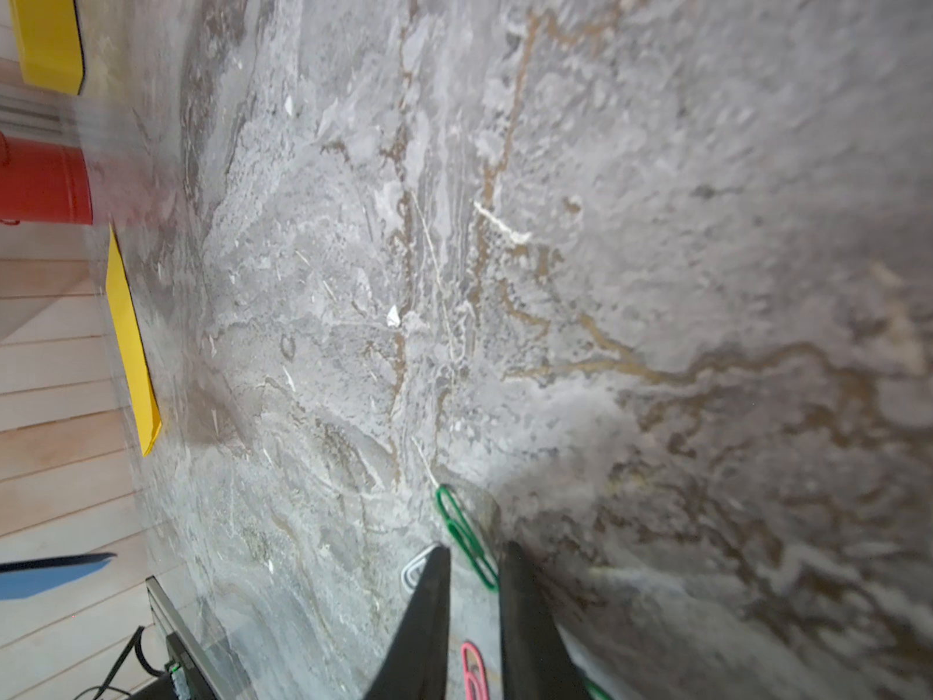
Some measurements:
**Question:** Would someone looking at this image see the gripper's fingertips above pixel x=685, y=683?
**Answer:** yes

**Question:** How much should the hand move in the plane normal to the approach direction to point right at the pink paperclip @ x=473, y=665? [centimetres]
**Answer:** left: 0 centimeters, then down: 4 centimeters

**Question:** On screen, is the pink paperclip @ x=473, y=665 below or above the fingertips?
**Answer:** below

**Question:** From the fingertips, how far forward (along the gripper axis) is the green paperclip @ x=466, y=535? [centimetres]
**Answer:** 1 centimeter

